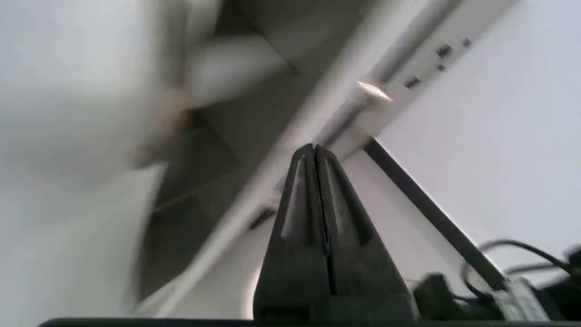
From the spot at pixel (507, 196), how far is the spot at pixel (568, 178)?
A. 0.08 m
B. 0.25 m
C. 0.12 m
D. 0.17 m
D.
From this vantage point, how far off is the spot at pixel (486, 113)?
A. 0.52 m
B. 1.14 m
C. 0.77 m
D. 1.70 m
B.
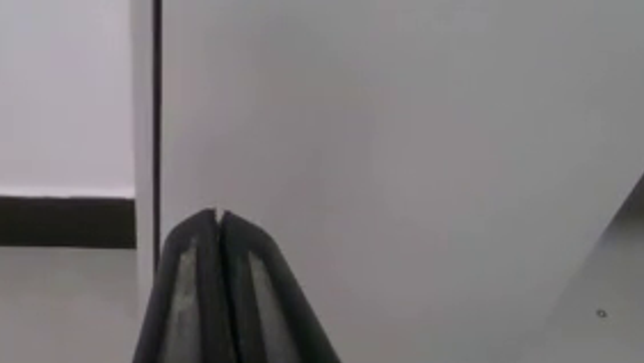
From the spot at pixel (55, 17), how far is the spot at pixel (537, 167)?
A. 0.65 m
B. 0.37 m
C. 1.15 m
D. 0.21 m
B.
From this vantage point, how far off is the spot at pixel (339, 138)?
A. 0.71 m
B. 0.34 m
B.
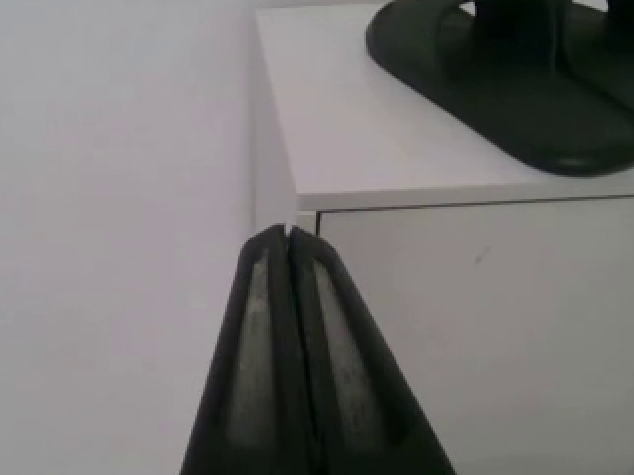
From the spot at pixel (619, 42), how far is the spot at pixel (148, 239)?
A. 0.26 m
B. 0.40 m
B.
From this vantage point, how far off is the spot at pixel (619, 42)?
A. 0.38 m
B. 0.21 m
A.
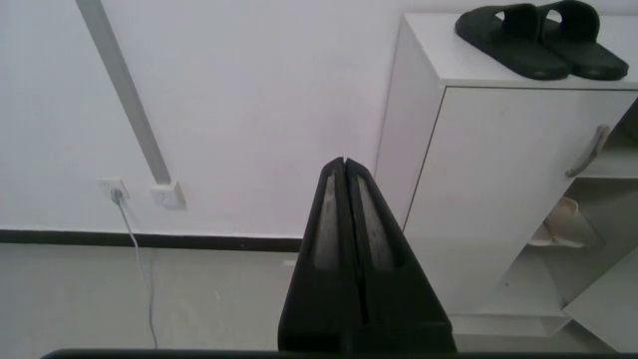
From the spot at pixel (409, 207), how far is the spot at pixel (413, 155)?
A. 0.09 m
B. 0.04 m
A.
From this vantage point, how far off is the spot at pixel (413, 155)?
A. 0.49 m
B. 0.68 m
A.
